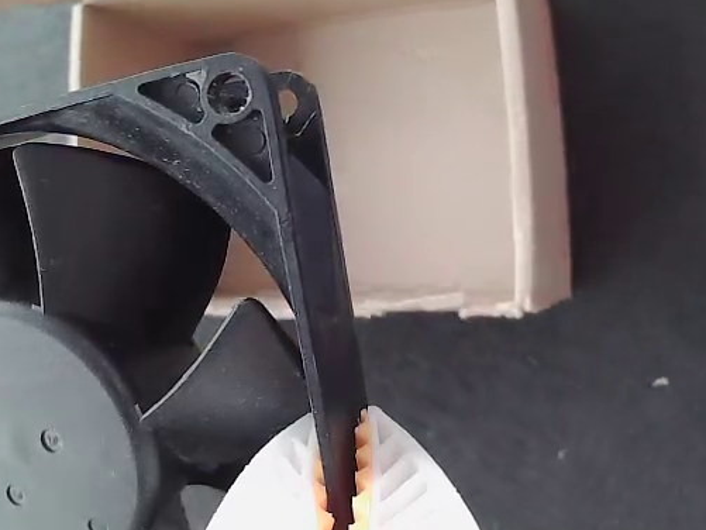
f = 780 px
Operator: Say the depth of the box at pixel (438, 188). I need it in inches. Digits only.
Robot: 12.6
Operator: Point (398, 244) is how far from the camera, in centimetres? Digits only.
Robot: 32.8
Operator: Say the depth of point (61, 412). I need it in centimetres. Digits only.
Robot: 13.2
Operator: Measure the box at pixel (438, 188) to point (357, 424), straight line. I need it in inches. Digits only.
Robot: 7.8
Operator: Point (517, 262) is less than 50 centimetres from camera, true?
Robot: Yes
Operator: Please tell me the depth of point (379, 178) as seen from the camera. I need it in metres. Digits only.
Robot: 0.331
